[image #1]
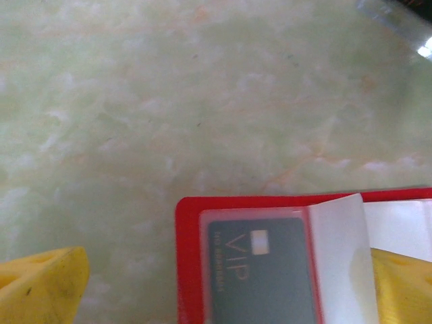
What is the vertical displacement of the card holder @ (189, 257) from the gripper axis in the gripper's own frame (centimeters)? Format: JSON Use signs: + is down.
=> {"down_cm": 2.6}
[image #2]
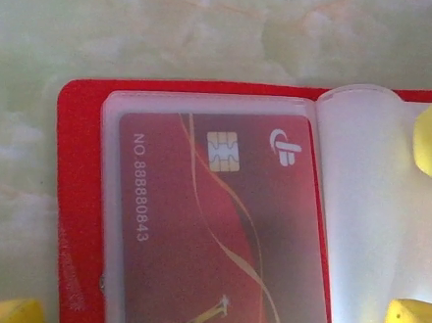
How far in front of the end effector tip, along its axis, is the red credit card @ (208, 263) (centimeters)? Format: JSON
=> {"value_cm": 0.5}
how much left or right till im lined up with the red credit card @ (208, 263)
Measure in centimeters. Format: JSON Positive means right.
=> {"right_cm": -0.1}
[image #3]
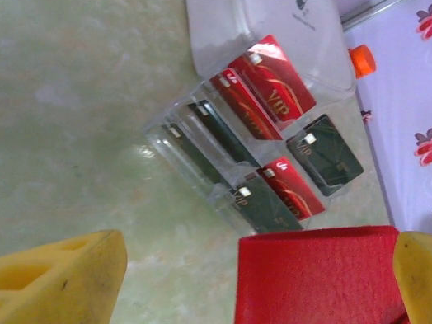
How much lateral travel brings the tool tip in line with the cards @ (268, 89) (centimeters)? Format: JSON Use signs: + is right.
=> {"right_cm": 0.7}
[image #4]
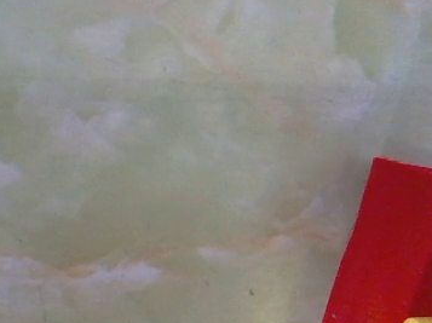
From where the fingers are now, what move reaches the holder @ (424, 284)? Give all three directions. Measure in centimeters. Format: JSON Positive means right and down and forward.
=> {"right_cm": 5.4, "down_cm": -0.4, "forward_cm": 0.4}
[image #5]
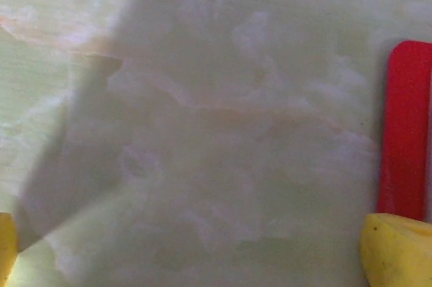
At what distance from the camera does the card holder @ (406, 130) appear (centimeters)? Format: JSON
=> {"value_cm": 9.6}
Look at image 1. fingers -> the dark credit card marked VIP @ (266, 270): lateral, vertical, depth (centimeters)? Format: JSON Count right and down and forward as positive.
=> {"right_cm": 2.2, "down_cm": 3.1, "forward_cm": 1.4}
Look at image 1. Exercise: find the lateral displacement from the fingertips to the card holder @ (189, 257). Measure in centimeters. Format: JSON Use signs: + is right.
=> {"right_cm": -1.4}
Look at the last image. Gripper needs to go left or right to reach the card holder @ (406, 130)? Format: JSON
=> {"value": "right"}
